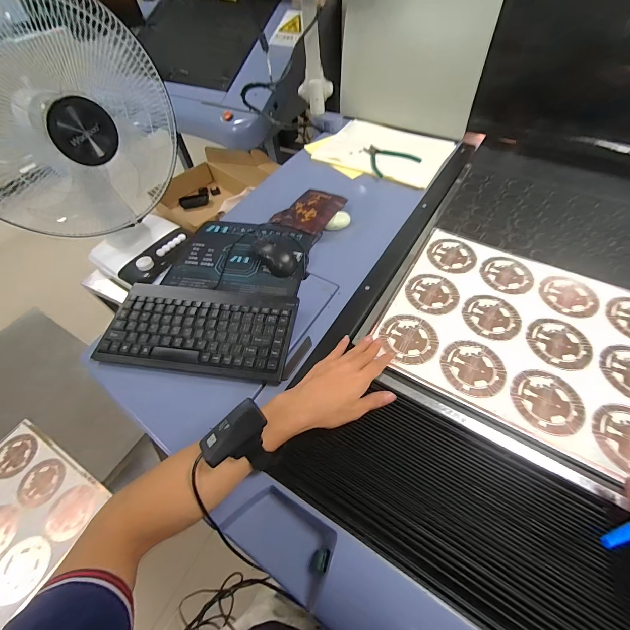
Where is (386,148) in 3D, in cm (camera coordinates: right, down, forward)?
(19.0, -43.8, 79.9)

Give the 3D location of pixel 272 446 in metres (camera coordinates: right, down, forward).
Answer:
(-0.048, 0.149, 0.347)

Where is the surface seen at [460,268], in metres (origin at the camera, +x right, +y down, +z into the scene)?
(0.268, -0.086, 0.552)

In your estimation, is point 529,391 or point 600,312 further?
point 600,312

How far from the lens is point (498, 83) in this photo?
115.5 cm

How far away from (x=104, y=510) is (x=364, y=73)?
1071mm

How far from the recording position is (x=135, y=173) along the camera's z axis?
0.85 m

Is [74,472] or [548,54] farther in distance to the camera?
[548,54]

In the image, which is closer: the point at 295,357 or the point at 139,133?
the point at 295,357

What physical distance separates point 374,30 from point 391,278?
0.69 meters

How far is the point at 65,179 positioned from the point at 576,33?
1624mm

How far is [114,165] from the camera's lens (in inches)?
31.10

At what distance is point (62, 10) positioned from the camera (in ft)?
1.93

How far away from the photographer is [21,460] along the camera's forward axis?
0.68m

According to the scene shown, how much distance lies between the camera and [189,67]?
4.763 ft

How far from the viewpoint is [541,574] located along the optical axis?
314 millimetres

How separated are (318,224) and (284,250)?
4.43 inches

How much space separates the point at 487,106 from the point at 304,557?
1.56 metres

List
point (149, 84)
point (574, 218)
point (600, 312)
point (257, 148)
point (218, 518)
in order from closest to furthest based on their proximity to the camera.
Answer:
point (218, 518), point (600, 312), point (574, 218), point (149, 84), point (257, 148)

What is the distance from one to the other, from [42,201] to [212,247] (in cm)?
45.6

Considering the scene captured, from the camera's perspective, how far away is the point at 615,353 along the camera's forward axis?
0.44 metres

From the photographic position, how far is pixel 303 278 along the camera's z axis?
56.3 cm

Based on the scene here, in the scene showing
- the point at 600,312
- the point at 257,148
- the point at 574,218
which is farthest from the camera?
the point at 257,148
